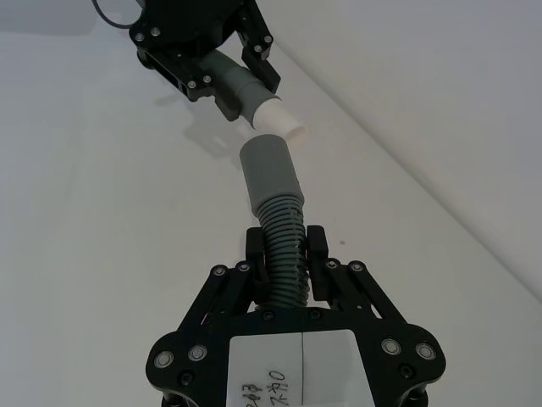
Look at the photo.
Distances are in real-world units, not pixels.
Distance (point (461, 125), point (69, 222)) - 395 mm
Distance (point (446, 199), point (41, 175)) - 434 mm
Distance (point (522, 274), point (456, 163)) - 131 mm
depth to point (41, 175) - 326 mm
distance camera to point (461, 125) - 342 mm
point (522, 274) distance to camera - 338 mm
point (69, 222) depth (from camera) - 301 mm
